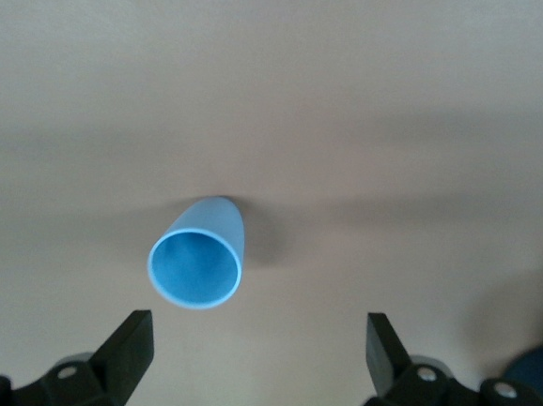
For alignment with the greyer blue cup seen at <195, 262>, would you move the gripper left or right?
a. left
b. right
a.
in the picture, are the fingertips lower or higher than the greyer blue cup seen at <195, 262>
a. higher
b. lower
b.
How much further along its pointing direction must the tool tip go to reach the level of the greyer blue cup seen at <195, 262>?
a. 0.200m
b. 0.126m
a.
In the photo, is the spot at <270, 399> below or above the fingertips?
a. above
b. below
b.
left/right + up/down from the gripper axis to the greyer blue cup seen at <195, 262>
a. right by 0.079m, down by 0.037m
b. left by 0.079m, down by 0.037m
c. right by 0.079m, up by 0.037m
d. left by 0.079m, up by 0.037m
b.
